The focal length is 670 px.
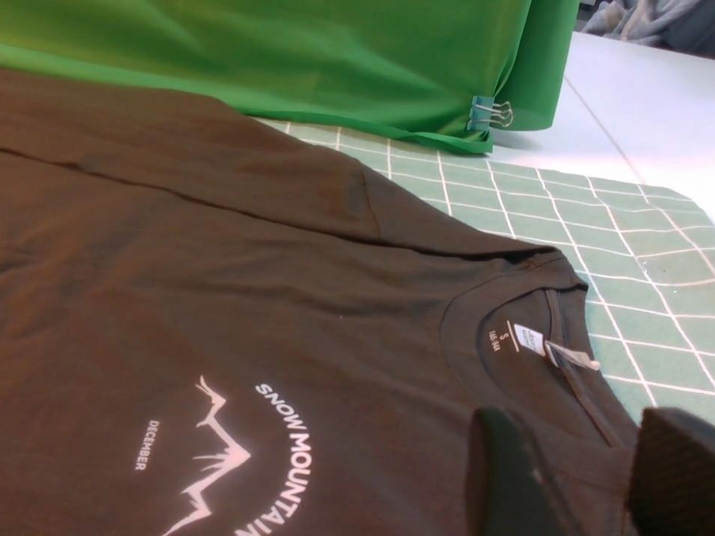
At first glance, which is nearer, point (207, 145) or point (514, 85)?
point (207, 145)

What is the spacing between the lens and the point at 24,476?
269 mm

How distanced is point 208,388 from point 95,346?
6.4 cm

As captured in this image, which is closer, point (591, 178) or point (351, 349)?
point (351, 349)

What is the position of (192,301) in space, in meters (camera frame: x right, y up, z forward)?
(-0.094, -0.019, 0.383)

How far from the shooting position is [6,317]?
343 millimetres

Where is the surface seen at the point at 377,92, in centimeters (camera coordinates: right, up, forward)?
(1.9, 16.7, 64.8)

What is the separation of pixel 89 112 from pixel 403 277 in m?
0.313

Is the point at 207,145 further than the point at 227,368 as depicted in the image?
Yes

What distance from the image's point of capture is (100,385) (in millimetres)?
316

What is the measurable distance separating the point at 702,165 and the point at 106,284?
652 mm

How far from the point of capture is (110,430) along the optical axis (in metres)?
0.296

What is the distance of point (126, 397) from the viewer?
31.3 cm

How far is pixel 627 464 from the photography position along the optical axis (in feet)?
1.085

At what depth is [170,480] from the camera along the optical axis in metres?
0.280

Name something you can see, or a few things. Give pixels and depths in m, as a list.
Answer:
- binder clip (489, 114): 0.657 m
- shirt (145, 283): 0.389 m
- white tabletop (688, 126): 0.873 m

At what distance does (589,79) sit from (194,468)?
2.911 ft

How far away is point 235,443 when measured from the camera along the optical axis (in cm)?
30.2
